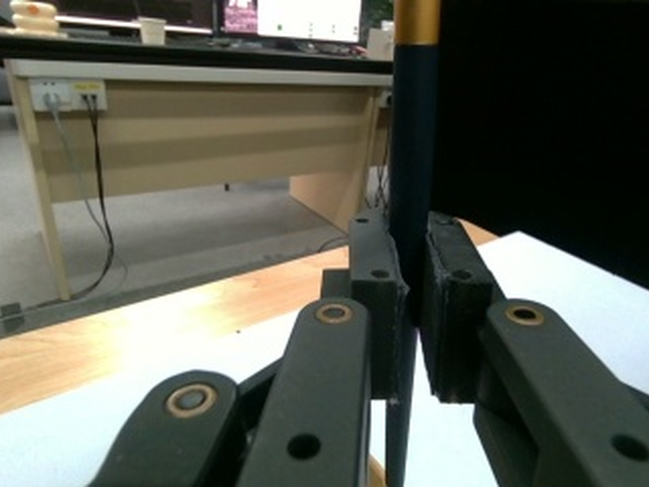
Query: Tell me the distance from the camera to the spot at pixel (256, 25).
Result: 1.80 m.
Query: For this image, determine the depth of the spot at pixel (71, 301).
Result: 1.51 m.
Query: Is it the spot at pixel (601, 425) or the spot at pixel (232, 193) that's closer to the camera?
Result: The spot at pixel (601, 425).
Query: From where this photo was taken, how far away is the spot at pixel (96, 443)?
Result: 0.25 m.
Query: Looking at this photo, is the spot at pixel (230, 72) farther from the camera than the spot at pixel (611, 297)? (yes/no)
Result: Yes.
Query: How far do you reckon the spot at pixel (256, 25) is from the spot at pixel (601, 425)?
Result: 1.99 m.
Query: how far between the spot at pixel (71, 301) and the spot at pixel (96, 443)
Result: 1.45 m.
